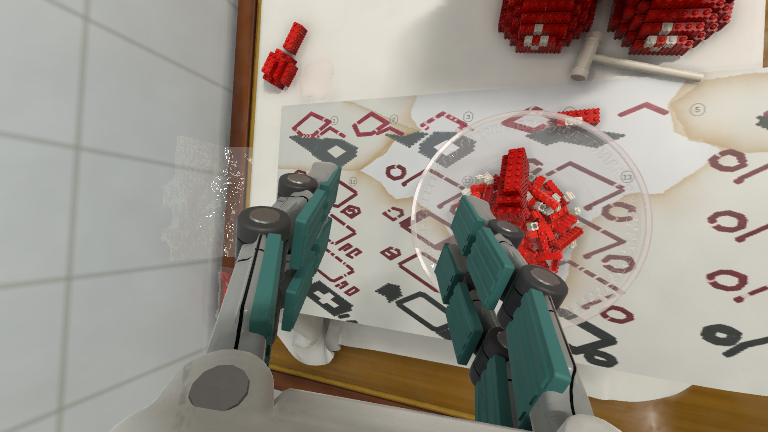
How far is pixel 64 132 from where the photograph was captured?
0.47 m

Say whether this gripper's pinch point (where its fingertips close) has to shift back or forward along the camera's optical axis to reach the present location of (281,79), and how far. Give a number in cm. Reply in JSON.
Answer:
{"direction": "forward", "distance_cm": 20.0}

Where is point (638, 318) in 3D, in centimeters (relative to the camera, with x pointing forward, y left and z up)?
(24.4, -19.4, -7.8)

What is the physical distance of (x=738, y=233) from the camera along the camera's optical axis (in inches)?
8.89

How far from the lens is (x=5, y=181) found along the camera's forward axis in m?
0.41

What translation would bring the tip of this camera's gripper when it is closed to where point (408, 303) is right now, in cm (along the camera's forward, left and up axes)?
(15.7, -2.0, -7.2)

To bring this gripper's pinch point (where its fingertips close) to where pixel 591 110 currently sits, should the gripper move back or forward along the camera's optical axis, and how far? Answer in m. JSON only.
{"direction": "forward", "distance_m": 0.102}

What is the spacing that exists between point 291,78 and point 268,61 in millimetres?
28

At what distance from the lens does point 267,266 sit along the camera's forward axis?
0.245 feet

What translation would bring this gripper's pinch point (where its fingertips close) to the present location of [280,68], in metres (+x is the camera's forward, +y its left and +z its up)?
(0.196, 0.115, 0.171)

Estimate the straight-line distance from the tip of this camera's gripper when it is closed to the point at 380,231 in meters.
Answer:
0.17

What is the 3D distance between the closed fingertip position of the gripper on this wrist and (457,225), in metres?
0.03

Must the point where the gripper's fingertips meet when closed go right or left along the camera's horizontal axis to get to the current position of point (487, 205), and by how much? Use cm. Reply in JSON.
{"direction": "right", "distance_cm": 4.5}

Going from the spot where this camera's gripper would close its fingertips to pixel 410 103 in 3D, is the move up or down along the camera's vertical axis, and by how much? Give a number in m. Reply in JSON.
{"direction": "up", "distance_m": 0.121}

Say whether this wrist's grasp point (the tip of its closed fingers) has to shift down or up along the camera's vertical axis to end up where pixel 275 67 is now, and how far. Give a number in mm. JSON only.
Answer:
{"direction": "up", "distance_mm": 172}

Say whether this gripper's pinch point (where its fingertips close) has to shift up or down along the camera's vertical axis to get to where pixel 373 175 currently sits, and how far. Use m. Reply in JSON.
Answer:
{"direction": "up", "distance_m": 0.052}

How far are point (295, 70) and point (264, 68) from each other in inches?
1.27

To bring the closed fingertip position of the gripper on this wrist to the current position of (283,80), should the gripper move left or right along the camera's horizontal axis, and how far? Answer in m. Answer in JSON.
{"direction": "left", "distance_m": 0.113}

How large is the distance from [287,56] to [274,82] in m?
0.03

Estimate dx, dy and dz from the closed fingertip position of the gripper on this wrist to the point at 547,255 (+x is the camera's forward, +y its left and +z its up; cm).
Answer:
(9.7, -12.2, -1.9)
